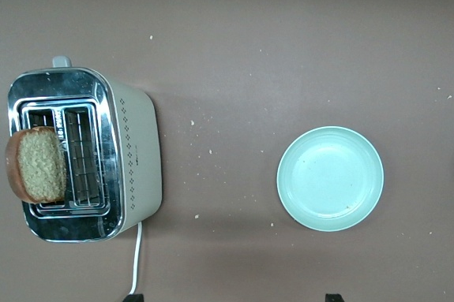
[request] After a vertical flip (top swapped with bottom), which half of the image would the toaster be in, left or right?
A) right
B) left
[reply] B
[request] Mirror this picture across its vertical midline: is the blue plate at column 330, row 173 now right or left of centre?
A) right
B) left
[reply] B
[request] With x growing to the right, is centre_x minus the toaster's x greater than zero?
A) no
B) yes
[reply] B
